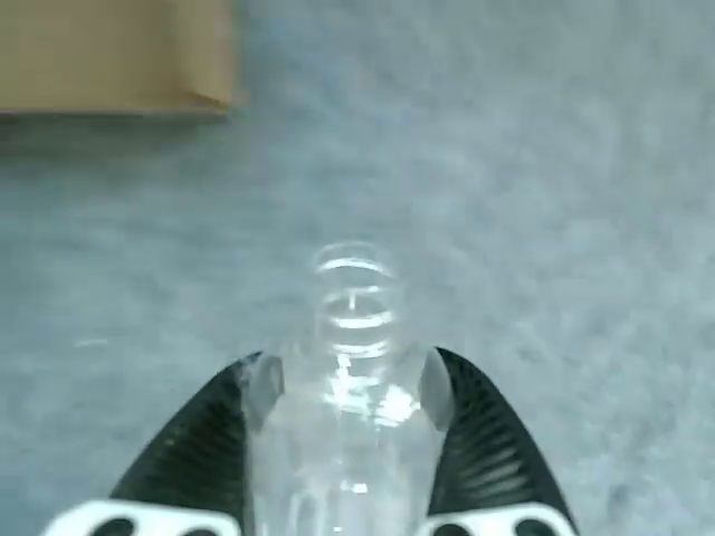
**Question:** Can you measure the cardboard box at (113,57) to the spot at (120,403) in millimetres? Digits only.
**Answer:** 136

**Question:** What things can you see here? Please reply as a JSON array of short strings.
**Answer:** ["clear bottle", "brown cardboard box", "black and white gripper fingers", "grey surface"]

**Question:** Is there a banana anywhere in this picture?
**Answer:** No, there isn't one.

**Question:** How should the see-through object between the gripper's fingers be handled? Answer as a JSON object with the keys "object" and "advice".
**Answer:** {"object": "clear bottle", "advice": "Hold it by its sides with a gentle, steady grip so that it is neither crushed nor dropped."}

